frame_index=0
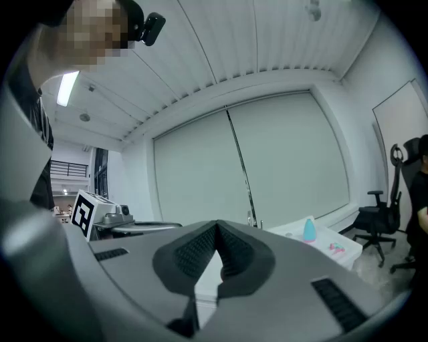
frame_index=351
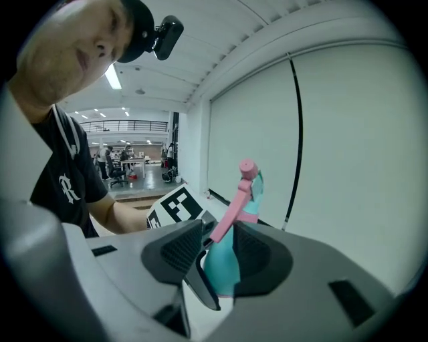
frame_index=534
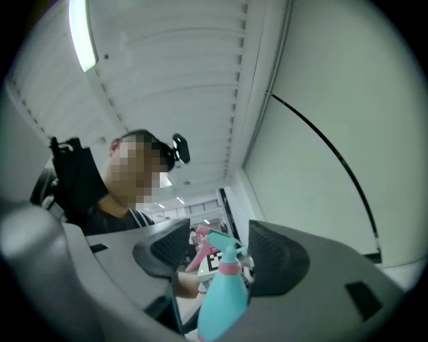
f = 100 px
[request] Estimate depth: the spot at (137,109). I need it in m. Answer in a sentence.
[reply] That's 1.17 metres.
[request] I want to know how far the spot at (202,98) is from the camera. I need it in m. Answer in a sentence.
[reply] It's about 1.36 metres away.
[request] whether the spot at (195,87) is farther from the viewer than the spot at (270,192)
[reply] No.
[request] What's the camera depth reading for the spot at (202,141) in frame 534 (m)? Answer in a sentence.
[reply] It's 2.09 metres away.
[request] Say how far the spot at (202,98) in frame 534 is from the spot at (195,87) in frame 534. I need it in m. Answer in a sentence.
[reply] That's roughly 0.20 metres.
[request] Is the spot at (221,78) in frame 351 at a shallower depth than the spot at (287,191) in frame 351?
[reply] No.
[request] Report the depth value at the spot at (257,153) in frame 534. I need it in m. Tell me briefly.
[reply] About 1.93 metres from the camera.
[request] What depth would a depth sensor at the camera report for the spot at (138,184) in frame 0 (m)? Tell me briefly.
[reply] Approximately 1.98 metres.
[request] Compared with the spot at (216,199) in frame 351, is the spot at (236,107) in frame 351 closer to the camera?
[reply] Yes.
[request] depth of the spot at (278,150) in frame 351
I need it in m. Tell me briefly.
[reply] Roughly 1.01 metres.
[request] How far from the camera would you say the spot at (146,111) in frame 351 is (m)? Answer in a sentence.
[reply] The depth is 5.45 metres.
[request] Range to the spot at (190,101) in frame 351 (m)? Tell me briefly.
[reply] Around 2.57 metres.
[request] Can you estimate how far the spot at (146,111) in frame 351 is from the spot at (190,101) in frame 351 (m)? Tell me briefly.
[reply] About 5.30 metres apart.
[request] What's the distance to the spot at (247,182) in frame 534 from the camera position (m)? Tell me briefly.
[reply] Around 2.50 metres.
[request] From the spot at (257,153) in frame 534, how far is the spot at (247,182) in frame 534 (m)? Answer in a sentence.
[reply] The distance is about 0.86 metres.
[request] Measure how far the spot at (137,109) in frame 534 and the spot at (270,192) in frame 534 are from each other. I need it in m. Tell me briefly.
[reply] About 2.65 metres apart.
